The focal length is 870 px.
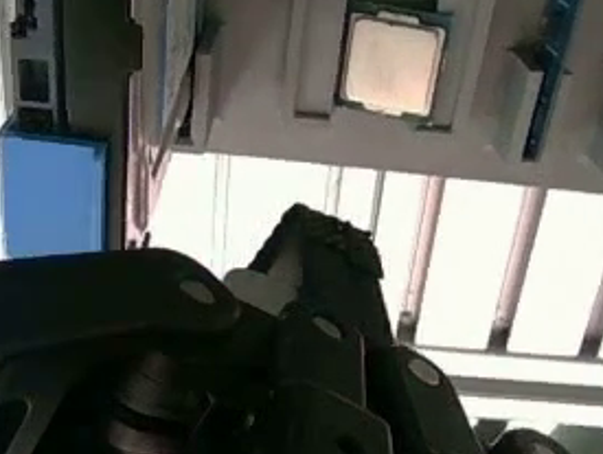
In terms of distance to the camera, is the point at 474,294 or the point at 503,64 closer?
the point at 503,64

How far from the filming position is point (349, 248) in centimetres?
15.8

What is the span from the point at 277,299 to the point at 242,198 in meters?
0.214

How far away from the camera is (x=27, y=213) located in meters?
0.169

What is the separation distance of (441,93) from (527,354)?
0.134 m

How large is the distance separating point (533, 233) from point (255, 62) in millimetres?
132

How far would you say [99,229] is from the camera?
0.174 meters

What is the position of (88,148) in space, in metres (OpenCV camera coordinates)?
(-0.040, -0.015, 0.163)

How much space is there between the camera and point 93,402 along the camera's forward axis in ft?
0.342

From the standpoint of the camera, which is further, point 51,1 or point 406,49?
point 406,49

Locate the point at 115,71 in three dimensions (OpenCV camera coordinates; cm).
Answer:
(-3.4, -2.8, 16.1)

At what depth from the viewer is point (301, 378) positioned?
10.5 centimetres

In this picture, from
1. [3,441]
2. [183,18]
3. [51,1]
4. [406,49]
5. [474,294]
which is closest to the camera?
[3,441]

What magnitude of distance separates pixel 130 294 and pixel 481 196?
0.259 m

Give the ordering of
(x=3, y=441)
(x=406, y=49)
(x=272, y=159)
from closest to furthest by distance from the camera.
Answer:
(x=3, y=441), (x=406, y=49), (x=272, y=159)

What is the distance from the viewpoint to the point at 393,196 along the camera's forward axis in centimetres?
34.5

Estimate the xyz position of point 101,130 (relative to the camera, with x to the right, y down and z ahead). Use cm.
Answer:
(-3.8, -1.8, 16.5)

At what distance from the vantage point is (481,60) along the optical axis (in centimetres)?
30.1

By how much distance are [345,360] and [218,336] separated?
1.9 cm

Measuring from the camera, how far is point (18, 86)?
16.3 cm

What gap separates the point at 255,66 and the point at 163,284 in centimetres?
21.1

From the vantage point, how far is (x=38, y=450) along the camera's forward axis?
10.1 centimetres

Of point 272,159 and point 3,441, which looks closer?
point 3,441
